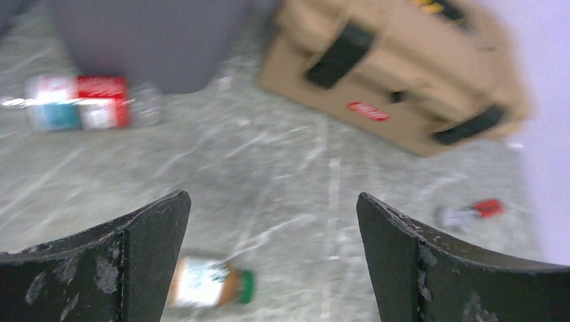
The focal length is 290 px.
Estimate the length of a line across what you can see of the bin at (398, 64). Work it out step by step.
Real size ≈ 43.0 cm
Opposite edges: (259, 78), (520, 78)
Size in pixels = 520 - 259 = 261 px
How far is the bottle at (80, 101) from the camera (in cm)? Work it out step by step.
Real size ≈ 6.1 cm
Opposite edges: (80, 76), (81, 129)
Size in pixels = sqrt((81 - 80)^2 + (129 - 76)^2) = 53 px
Depth = focal length * real size / size in pixels = 290 * 6.1 / 53 = 33.4 cm
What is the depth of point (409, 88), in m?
0.412
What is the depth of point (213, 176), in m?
0.419
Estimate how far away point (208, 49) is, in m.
0.362
